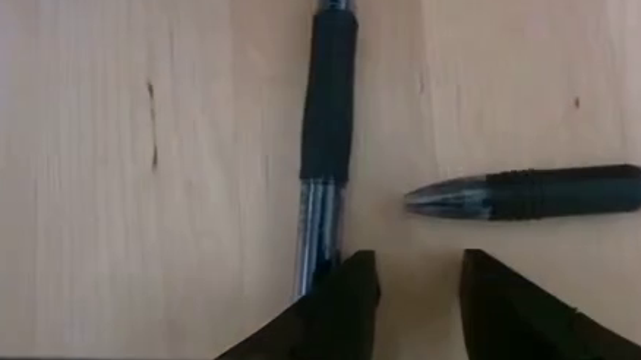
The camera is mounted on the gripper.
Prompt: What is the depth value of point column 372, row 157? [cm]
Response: around 10.3 cm

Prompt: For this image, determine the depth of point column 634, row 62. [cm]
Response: around 10.2 cm

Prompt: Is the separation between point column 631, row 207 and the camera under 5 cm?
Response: no

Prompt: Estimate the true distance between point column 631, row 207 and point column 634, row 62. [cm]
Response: around 3.4 cm

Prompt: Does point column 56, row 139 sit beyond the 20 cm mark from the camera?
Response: no

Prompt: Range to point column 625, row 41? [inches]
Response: around 4.0 in

